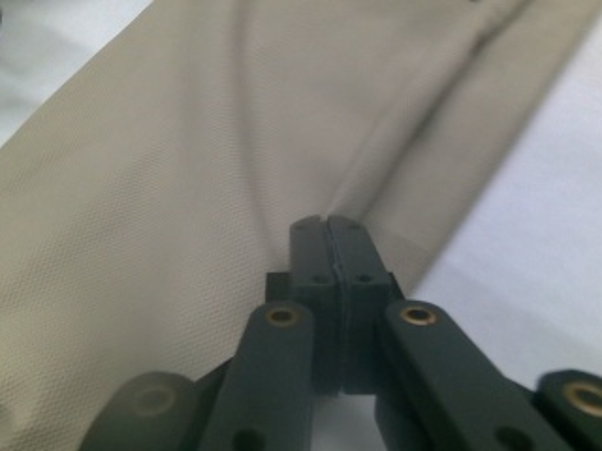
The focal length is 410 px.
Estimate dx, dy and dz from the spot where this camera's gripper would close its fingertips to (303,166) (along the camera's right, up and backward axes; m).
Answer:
(-0.004, 0.025, -0.013)

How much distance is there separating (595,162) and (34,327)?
0.571 ft

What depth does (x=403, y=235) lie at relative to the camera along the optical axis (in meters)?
0.12

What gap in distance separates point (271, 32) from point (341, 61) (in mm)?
32

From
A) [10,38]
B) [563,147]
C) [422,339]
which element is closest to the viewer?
[422,339]

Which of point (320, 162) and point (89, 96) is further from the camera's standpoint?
point (89, 96)

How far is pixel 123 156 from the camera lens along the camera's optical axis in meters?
0.13

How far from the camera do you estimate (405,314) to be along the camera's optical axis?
6.9cm

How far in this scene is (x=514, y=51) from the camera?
161 millimetres

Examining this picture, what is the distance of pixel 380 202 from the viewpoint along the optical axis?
124 millimetres

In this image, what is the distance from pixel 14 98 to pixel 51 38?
0.04 m

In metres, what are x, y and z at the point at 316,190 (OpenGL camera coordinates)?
(0.005, 0.010, -0.120)

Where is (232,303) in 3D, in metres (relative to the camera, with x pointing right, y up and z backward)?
(-0.017, -0.019, -0.098)

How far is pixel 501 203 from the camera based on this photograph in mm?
125

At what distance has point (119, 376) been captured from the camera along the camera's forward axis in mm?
95

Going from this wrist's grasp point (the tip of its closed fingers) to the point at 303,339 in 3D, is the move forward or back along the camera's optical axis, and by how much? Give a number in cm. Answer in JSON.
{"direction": "back", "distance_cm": 4.9}

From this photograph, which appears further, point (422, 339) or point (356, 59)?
point (356, 59)

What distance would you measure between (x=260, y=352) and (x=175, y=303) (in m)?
0.05

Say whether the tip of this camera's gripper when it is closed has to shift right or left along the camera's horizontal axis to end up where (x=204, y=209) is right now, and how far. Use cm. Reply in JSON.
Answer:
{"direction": "left", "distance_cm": 3.2}

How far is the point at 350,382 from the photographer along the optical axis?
0.08 metres

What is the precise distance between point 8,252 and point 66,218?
0.02 meters

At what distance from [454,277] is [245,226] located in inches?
2.31

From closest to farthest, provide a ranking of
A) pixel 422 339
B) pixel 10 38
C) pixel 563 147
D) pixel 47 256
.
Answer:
pixel 422 339 < pixel 47 256 < pixel 563 147 < pixel 10 38

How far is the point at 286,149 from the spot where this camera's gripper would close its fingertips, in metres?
0.04

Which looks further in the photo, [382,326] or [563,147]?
[563,147]

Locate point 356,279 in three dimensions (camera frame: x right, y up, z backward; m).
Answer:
(0.010, -0.010, -0.076)

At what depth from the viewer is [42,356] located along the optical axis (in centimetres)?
9.4
